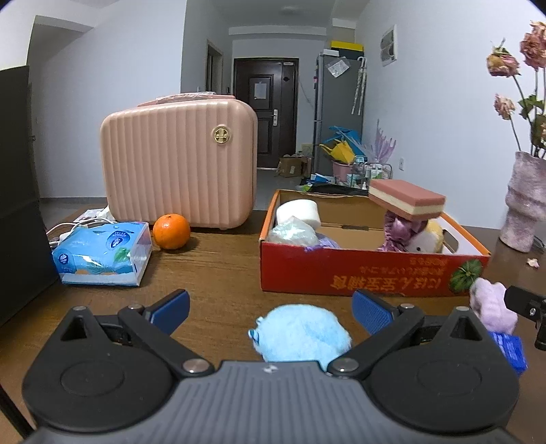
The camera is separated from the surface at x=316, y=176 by 2.86 metres.
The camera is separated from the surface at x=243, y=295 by 0.31 metres.
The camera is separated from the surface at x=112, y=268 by 0.28 metres.
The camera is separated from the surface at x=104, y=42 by 1.94 metres.
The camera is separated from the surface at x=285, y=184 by 3.78 metres.
